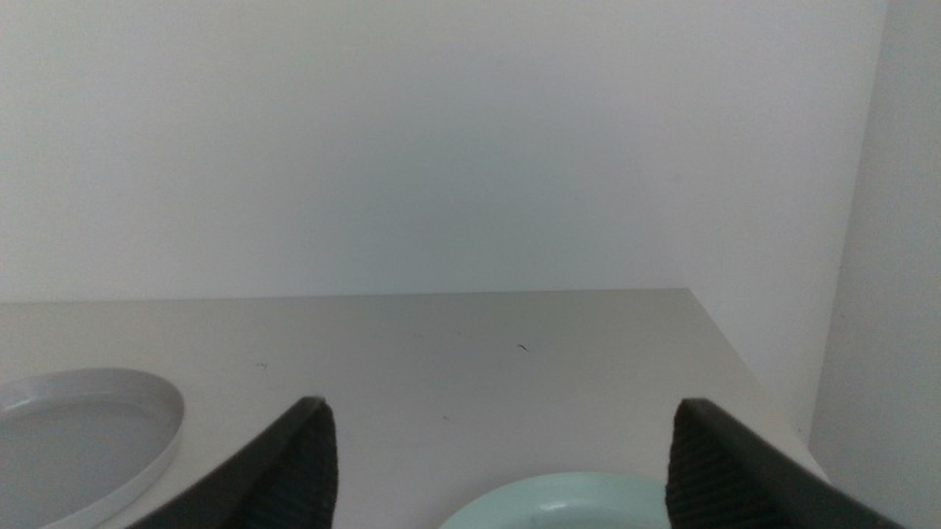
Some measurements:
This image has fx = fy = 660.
What about the pale mint green bowl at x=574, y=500, within 8.2 inches of the jaw tips? Format: JSON
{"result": false}

